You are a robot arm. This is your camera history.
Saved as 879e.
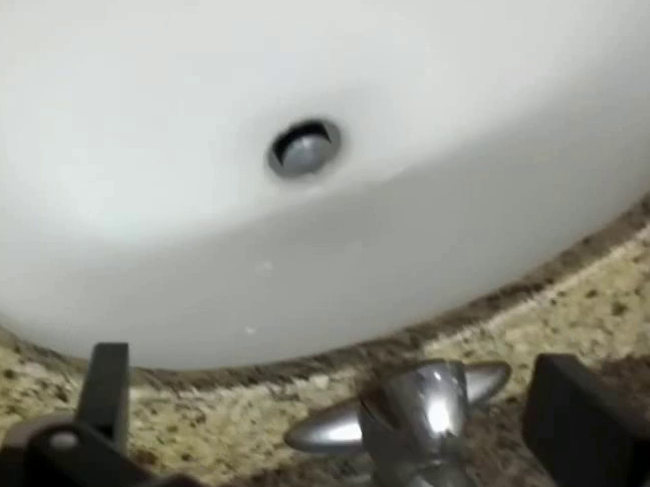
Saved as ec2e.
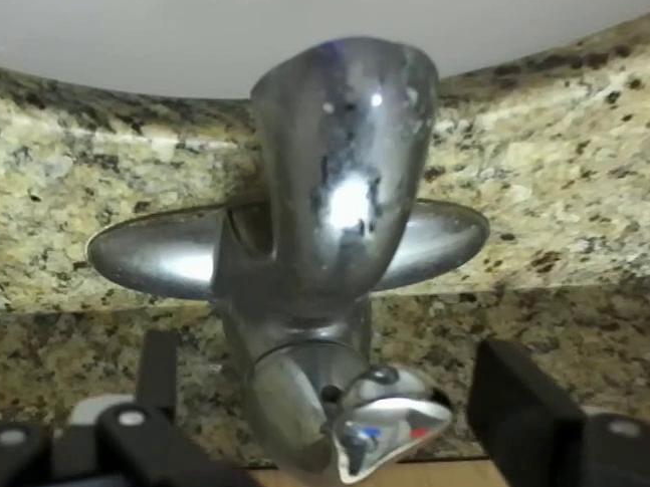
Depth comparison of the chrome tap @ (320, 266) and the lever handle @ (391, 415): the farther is the chrome tap.
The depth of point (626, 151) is 29 cm.
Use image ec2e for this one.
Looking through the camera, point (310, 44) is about 25 cm away.
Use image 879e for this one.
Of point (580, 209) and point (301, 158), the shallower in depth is point (301, 158).
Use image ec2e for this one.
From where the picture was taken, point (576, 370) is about 34 cm away.
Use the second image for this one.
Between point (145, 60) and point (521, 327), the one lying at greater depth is point (521, 327).
